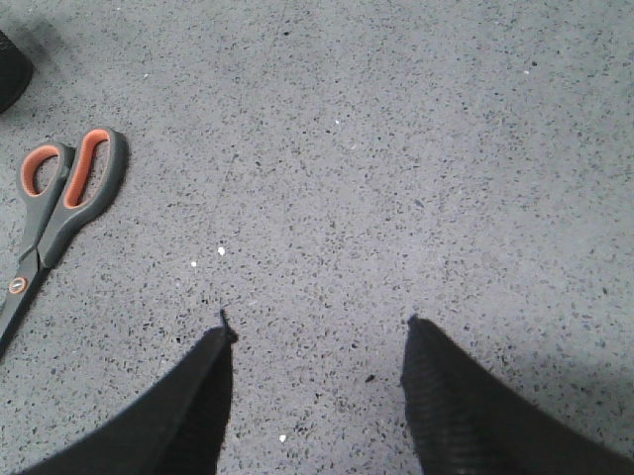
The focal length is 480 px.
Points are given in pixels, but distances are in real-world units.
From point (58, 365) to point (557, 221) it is 28.0 centimetres.
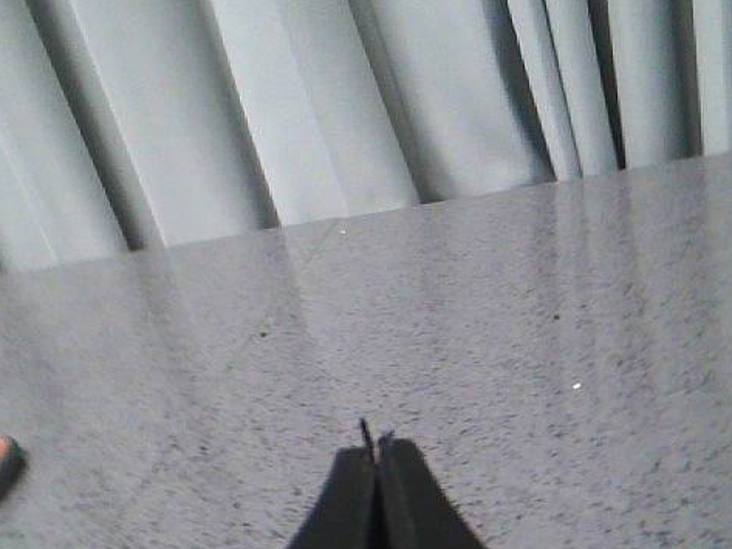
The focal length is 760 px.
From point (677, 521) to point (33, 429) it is 32.8 centimetres.
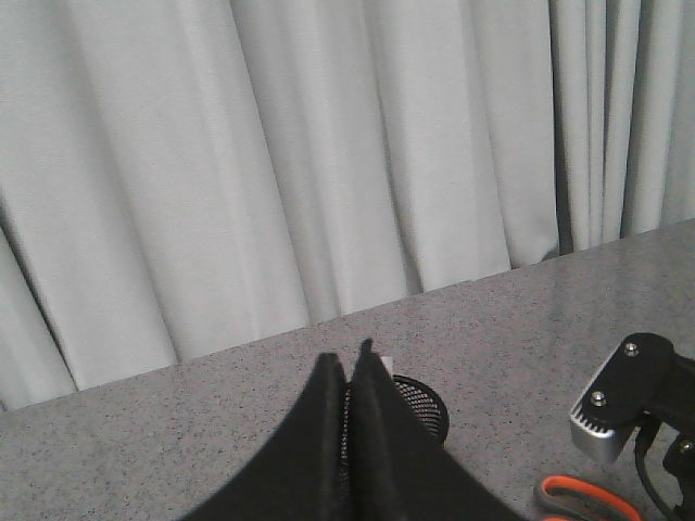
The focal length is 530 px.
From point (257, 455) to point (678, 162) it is 89.3 centimetres.
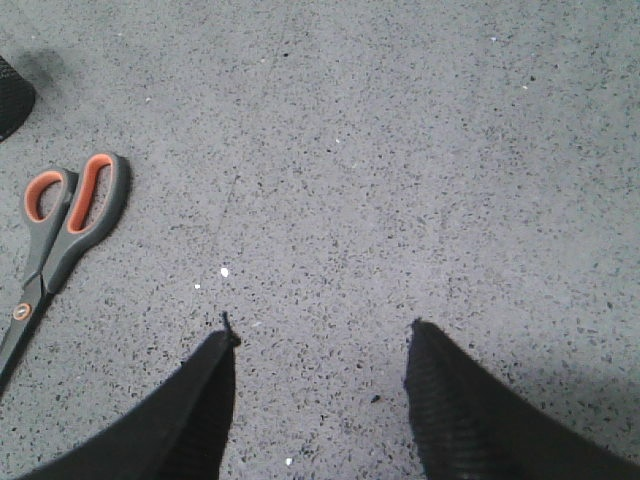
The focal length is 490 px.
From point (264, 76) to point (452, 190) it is 17.2 centimetres.
